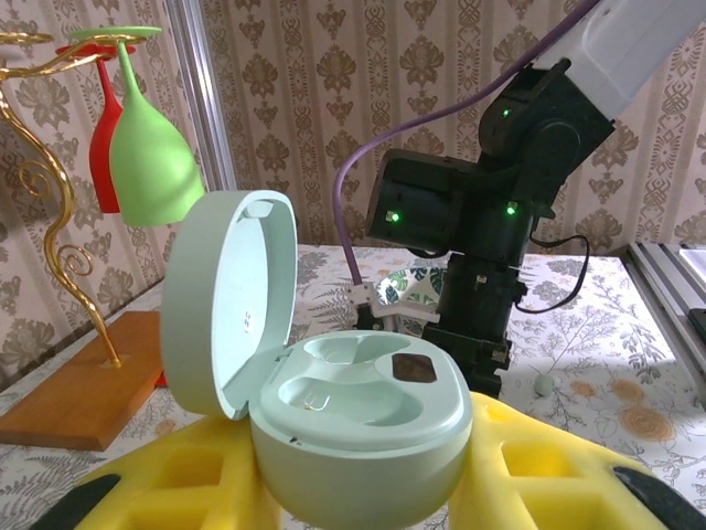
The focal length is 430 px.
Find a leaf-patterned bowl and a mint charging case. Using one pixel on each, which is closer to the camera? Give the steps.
Leaf-patterned bowl: at (417, 284), depth ≈ 54.6 cm
Mint charging case: at (361, 414), depth ≈ 7.7 cm
Comparison: 7.7 < 54.6
Answer: mint charging case
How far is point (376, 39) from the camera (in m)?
0.669
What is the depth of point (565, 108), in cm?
27.5
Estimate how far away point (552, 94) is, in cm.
27.1
